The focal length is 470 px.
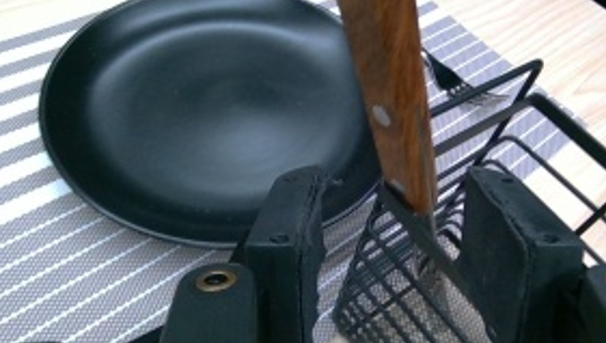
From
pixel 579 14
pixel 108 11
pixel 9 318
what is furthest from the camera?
pixel 579 14

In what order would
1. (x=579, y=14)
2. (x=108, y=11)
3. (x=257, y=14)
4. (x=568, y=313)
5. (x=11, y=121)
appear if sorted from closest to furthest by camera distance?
(x=568, y=313) < (x=11, y=121) < (x=108, y=11) < (x=257, y=14) < (x=579, y=14)

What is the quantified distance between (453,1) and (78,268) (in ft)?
1.20

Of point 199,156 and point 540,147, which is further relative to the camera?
point 540,147

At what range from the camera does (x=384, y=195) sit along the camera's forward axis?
0.14m

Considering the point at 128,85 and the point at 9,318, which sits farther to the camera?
the point at 128,85

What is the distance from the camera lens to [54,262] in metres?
0.25

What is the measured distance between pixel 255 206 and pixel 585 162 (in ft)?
0.78

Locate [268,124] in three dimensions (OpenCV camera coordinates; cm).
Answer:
(-2.1, -3.0, 30.6)

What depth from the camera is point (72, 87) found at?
0.29 m

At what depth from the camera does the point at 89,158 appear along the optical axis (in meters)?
0.27

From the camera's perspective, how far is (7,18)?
1.145ft

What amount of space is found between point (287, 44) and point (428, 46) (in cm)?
11.8

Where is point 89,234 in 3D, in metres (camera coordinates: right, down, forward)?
(-0.111, 0.033, 0.259)

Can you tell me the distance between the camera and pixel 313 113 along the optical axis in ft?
1.02

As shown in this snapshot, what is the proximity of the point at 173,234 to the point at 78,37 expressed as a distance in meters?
0.15

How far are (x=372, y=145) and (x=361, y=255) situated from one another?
112 millimetres

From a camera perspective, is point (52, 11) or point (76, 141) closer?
point (76, 141)

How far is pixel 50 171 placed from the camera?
28.0 cm

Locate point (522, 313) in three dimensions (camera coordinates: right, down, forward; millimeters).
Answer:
(36, 24, 73)

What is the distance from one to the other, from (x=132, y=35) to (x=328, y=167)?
0.16 meters

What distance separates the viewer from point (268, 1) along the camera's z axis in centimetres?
34.7

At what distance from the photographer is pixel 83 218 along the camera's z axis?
26.4 cm
